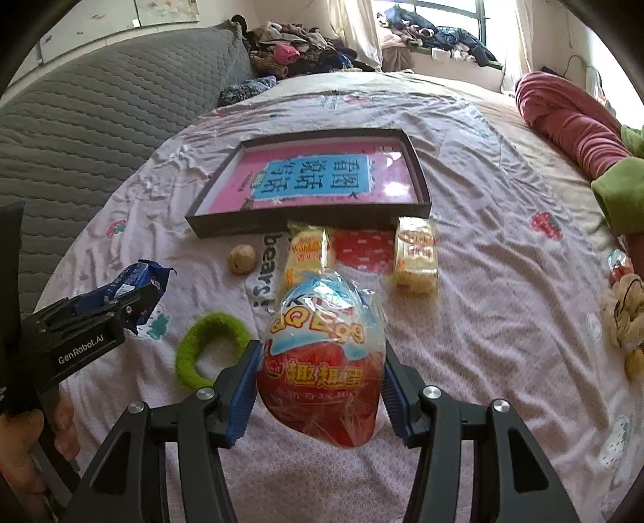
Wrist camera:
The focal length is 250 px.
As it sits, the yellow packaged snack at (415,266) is 24 millimeters tall.
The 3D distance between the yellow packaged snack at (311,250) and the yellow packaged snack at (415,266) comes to 92 millimeters.
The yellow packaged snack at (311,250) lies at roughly 221 millimeters from the camera.
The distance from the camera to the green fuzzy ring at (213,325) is 196 millimeters.
